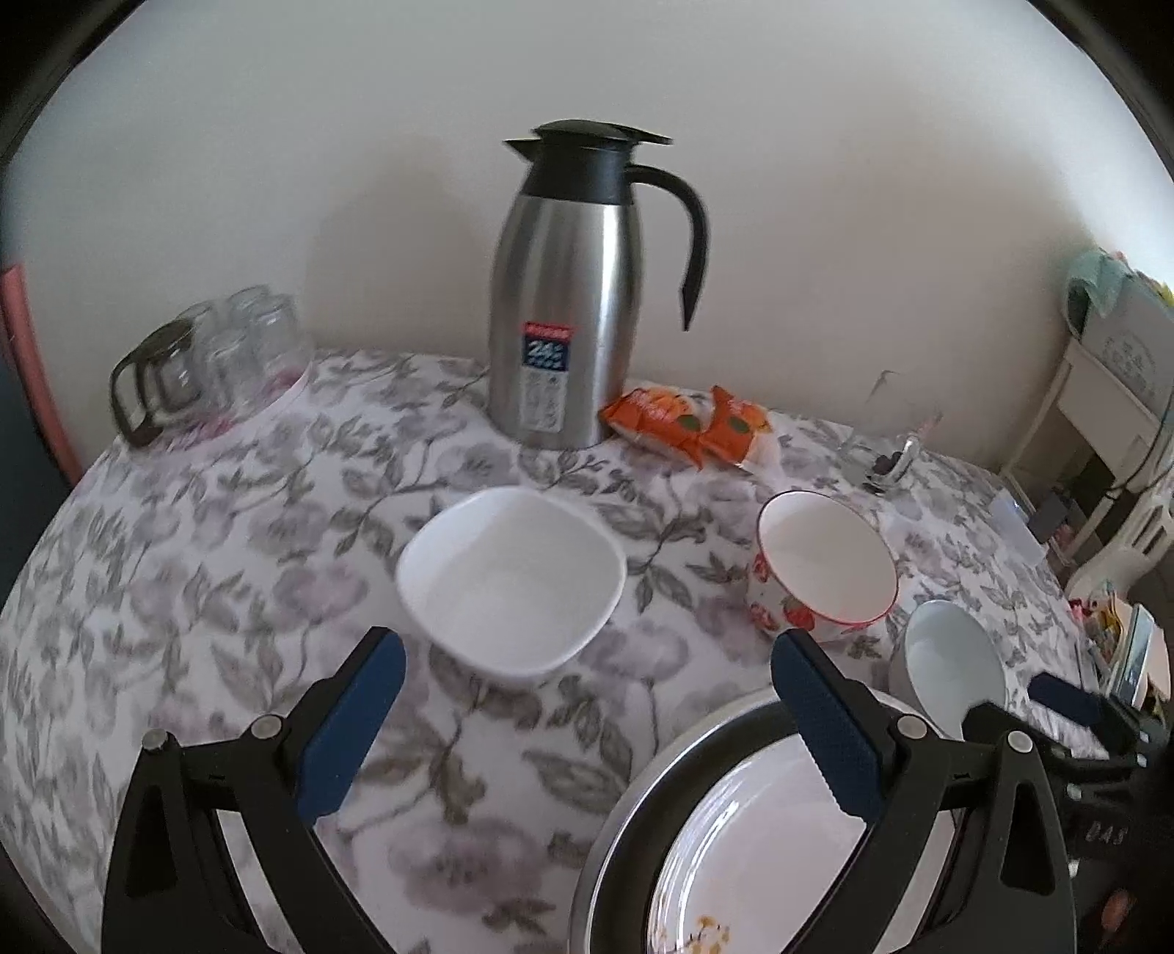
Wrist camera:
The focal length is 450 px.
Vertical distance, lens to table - 24.6 cm
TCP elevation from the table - 12.9 cm
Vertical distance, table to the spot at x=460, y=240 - 13.2 cm
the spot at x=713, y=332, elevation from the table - 6.1 cm
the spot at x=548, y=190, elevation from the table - 21.1 cm
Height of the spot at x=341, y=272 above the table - 9.6 cm
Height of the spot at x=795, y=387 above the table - 1.6 cm
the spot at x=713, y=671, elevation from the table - 0.0 cm
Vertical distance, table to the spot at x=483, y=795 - 0.0 cm
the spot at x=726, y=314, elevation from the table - 8.7 cm
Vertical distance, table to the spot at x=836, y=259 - 19.1 cm
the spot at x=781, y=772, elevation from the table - 5.1 cm
